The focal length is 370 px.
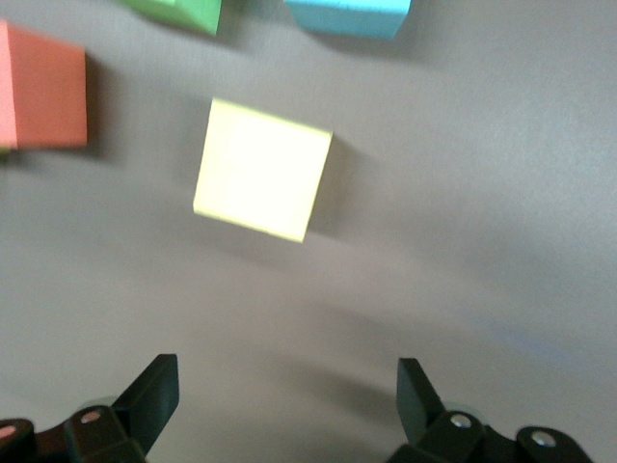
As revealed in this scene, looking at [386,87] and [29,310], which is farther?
[29,310]

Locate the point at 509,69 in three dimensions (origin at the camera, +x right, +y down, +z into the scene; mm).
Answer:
(121, -101, 226)

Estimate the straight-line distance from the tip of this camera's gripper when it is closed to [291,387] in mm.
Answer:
156

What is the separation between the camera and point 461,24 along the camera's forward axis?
222 millimetres

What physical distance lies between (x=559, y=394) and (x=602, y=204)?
0.487 feet

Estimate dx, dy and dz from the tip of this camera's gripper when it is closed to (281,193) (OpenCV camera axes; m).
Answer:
(-0.006, -0.085, 0.037)

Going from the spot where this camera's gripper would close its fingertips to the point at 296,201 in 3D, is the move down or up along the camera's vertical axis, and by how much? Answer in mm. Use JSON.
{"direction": "up", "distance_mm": 81}

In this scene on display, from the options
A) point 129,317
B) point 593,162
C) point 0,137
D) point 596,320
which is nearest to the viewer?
point 0,137

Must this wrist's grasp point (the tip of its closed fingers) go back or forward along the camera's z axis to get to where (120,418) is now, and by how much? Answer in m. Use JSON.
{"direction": "back", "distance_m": 0.052}

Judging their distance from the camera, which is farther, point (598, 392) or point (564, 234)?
point (598, 392)

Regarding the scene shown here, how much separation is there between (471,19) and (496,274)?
0.166 meters

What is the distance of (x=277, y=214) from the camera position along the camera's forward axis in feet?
0.671

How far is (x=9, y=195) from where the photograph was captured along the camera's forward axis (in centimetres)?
28.1

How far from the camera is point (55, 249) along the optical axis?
291mm

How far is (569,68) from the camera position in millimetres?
223

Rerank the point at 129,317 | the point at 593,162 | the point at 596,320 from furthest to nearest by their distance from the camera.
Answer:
the point at 129,317
the point at 596,320
the point at 593,162

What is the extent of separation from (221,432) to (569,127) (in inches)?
13.94

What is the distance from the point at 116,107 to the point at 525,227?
0.958ft

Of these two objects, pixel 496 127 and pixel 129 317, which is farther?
pixel 129 317

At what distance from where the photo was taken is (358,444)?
12.49 inches

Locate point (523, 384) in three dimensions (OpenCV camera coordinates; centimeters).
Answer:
(16.4, 11.5, 28.6)

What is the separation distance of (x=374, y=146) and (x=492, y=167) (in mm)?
78

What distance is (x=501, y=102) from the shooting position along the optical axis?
232 millimetres

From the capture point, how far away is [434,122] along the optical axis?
0.239 meters

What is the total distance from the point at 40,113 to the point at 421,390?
0.253 meters

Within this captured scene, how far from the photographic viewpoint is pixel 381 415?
0.307 metres

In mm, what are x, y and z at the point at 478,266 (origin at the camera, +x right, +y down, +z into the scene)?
(118, 22, 263)
